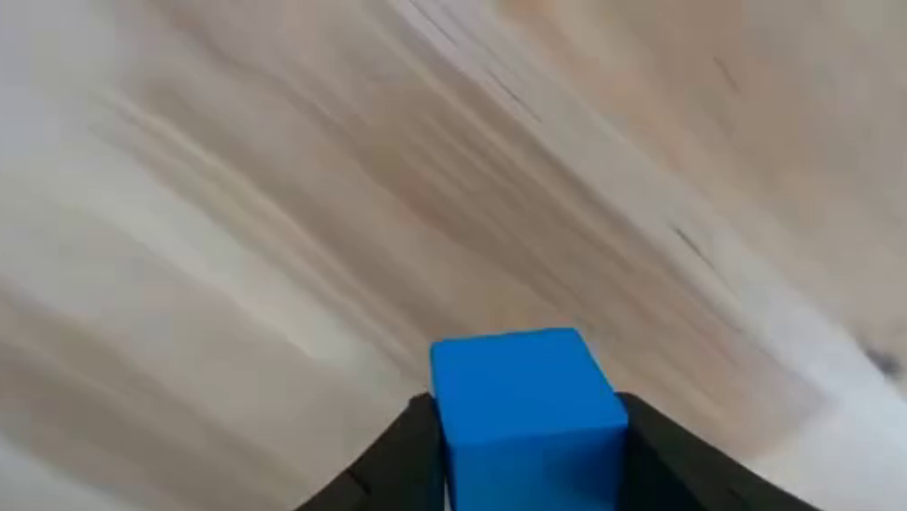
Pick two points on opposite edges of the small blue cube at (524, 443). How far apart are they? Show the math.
Actual size ≈ 2.8 cm
Edge pixels: (448, 454), (624, 429)
Size in pixels = √((624 − 448)² + (454 − 429)²) = 178 px
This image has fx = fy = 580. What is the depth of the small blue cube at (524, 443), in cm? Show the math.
Distance from the camera = focal length × actual size / size in pixels = 580 × 2.8 / 178 = 9.1 cm
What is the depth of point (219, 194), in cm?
12.6
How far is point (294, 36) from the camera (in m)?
0.110
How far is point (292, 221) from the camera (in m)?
0.128
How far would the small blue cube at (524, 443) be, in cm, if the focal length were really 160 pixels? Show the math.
Distance from the camera = focal length × actual size / size in pixels = 160 × 2.8 / 178 = 2.5 cm
